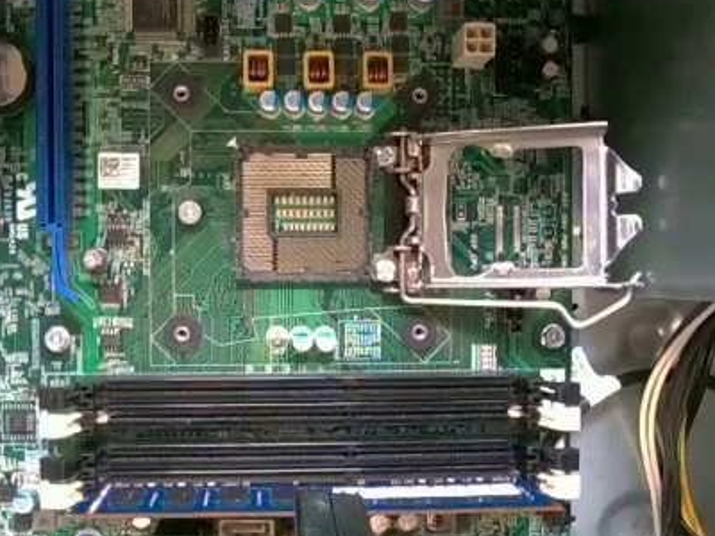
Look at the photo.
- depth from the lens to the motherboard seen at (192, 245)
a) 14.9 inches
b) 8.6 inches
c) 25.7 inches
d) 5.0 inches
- b) 8.6 inches
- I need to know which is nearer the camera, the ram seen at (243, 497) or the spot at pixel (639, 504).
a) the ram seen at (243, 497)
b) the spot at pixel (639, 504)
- a) the ram seen at (243, 497)
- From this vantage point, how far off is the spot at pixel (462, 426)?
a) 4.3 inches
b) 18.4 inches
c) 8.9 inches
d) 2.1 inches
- c) 8.9 inches
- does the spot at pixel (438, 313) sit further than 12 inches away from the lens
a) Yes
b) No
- b) No
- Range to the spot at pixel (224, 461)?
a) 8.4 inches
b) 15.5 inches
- a) 8.4 inches
